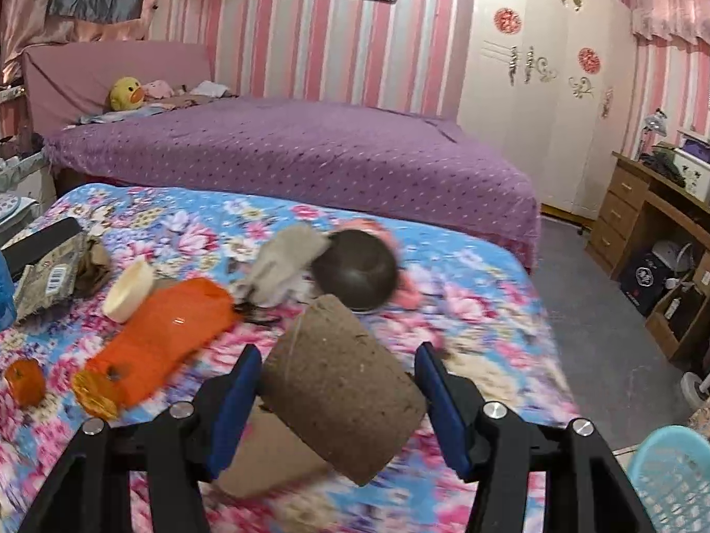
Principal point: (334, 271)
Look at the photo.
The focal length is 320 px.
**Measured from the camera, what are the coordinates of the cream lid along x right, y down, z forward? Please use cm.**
(-16.7, 2.1, 22.2)

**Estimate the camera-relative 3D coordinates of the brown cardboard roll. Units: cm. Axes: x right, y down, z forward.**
(0.2, 4.0, 9.6)

